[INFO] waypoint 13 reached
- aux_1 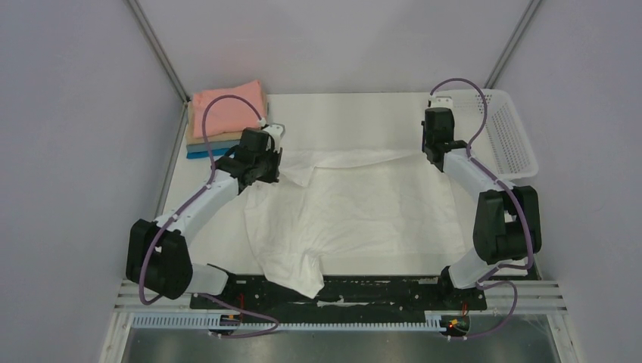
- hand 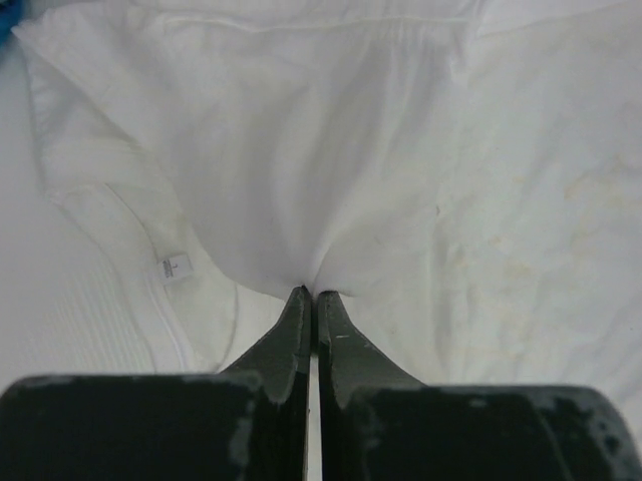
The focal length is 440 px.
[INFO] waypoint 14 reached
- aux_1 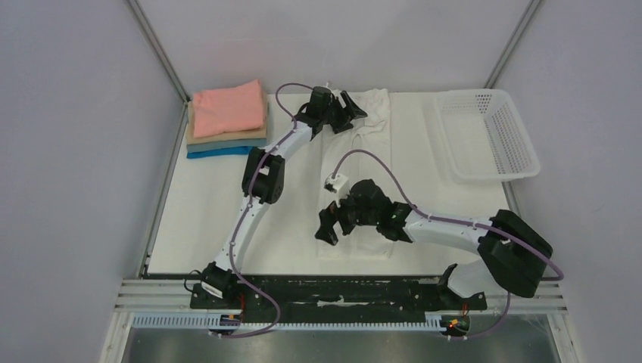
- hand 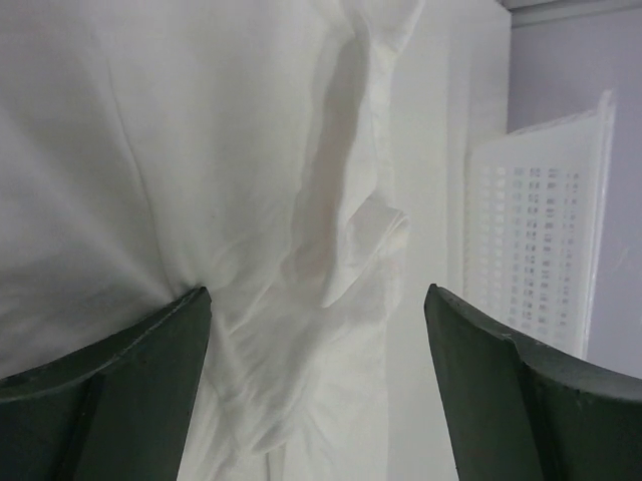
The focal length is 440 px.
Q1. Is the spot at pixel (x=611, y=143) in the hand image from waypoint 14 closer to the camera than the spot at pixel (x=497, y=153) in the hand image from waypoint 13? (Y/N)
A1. N

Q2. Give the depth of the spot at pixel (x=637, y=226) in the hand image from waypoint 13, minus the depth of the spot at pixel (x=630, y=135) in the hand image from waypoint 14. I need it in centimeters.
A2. -23.8 centimetres

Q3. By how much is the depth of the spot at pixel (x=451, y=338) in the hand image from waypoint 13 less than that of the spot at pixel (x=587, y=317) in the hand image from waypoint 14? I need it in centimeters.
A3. 6.6 centimetres

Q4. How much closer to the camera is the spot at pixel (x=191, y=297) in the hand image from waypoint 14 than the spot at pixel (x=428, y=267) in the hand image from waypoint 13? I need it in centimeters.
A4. 13.8 centimetres

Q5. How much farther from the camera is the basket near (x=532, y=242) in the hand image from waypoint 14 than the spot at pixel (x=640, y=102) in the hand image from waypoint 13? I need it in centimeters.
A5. 10.0 centimetres

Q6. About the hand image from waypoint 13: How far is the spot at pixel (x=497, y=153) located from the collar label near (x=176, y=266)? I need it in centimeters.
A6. ~20.4 centimetres

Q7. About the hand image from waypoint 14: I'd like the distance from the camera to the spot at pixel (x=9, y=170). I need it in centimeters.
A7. ~9.7 centimetres

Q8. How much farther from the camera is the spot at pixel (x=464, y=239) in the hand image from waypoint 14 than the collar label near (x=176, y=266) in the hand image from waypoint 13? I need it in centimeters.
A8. 13.9 centimetres

